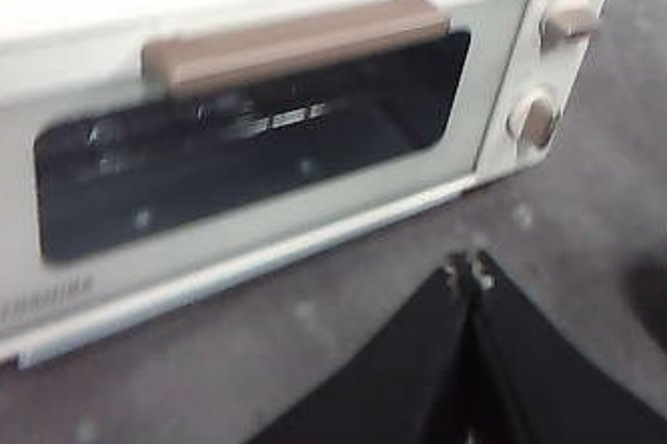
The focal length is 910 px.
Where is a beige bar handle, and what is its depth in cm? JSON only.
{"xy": [241, 57], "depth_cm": 36.6}
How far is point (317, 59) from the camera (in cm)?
38.9
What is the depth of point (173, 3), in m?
0.363
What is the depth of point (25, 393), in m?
0.441
